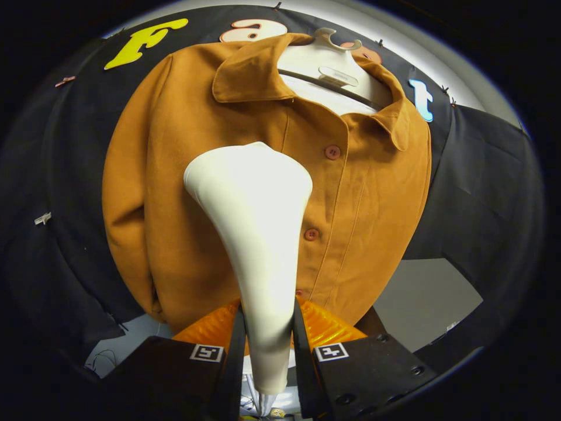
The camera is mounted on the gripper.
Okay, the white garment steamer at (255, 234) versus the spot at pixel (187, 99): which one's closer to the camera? The white garment steamer at (255, 234)
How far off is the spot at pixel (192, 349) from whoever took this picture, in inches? 2.2 in
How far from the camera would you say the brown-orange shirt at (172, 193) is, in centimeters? 15.3 cm
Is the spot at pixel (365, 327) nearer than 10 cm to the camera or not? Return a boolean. False
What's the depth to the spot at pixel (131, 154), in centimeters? 13.6 cm
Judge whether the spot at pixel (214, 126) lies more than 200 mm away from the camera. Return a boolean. False
